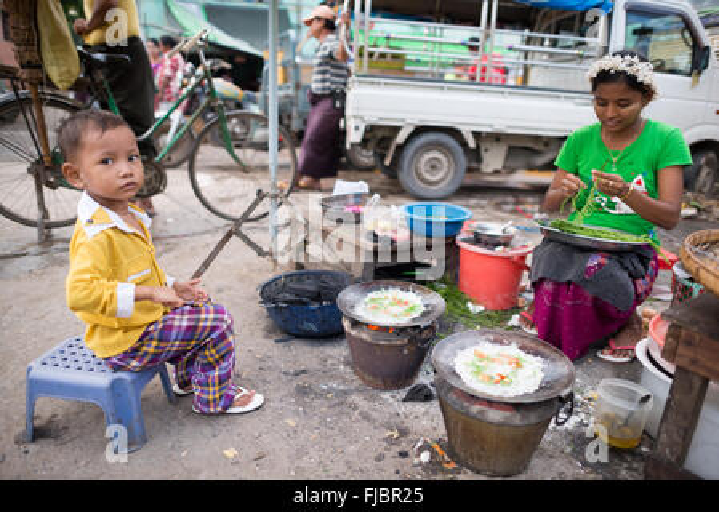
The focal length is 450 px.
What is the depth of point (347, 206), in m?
3.551
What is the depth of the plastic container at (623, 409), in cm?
204.1
